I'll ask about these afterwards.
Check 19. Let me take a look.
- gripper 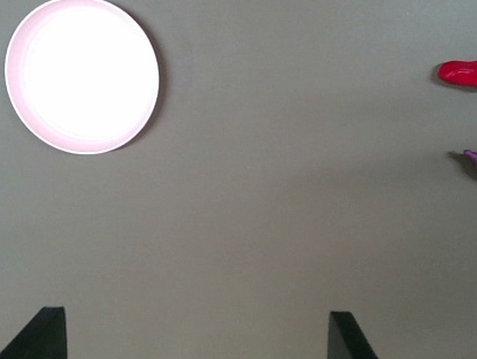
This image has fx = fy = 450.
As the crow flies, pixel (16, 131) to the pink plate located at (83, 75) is 0.13 m.
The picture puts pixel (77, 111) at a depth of 0.58 m.
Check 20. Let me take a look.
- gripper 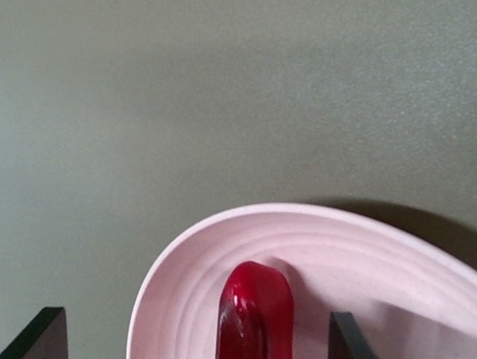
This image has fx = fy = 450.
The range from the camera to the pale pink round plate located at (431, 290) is 0.14 m.
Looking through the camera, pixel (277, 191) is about 0.18 m away.
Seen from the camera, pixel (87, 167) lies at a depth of 0.26 m.
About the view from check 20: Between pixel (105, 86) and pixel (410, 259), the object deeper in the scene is pixel (105, 86).
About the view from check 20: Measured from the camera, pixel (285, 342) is 0.16 m away.
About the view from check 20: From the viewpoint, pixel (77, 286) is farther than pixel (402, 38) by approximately 0.14 m.
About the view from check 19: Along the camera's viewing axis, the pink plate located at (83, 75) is 0.57 m out.
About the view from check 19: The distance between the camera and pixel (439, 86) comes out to 0.58 m.
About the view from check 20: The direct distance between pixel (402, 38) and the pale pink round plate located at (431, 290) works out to 0.08 m.
